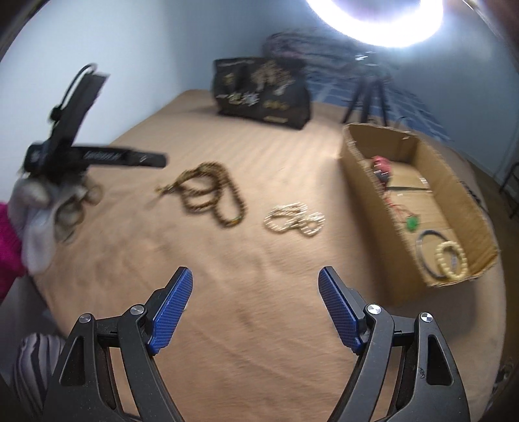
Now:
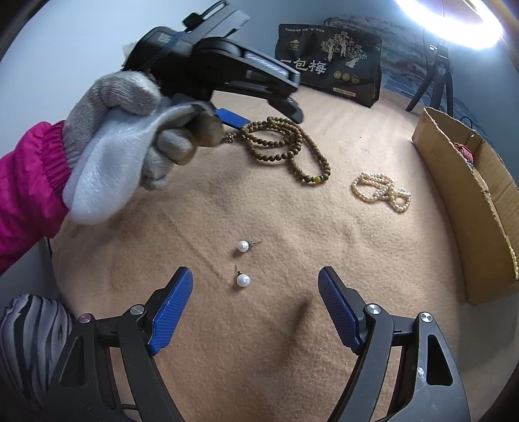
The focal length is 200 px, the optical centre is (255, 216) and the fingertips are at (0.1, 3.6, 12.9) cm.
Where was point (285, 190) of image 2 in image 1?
[210, 233]
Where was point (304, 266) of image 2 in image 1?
[224, 292]
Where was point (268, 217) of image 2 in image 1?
[197, 257]
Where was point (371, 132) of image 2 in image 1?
[295, 159]
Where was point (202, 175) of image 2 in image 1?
[150, 227]
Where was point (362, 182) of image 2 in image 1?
[274, 215]
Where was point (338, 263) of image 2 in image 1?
[251, 286]
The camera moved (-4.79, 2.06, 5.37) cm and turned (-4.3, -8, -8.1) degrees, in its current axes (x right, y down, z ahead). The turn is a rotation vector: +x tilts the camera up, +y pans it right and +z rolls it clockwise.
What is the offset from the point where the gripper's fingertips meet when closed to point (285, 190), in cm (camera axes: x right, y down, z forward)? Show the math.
Same point in image 1: (210, 233)
Lens distortion: small
Without the rotation = (210, 233) rotated by (4.3, 8, 8.1) degrees = (238, 213)
Parallax in x = 238 - 285 = -47 px
Pixels from centre = 238 - 255 = -17 px
Depth = (focal length * move right - pixels from centre * move ahead) / parallax = (200 * (-4.79) - (-17) * 5.37) / (-47) = (-958 - (-91.29)) / (-47) = -866.71 / (-47) = 18.4 cm
Right of the camera = (x - centre x) * depth / focal length = (285 - 255) * 18.4 / 200 = 2.8 cm
Down from the camera = (y - centre y) * depth / focal length = (190 - 216) * 18.4 / 200 = -2.4 cm
Offset = (right, down, depth) - fingertips = (2.8, -2.4, 18.4) - (0.1, 3.6, 12.9) = (2.7, -6.0, 5.5) cm
Would closing now pinch that exact spot? no
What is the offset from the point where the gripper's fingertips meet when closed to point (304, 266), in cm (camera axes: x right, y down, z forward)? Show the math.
Same point in image 1: (224, 292)
Lens distortion: too large to triangulate
Depth by eye: about 13.4 cm
Right of the camera: about 3.4 cm
Down from the camera: about 3.6 cm
Offset = (right, down, depth) - fingertips = (3.4, 3.6, 13.4) - (0.1, 3.6, 12.9) = (3.3, 0.0, 0.5) cm
Would closing now pinch that exact spot? maybe
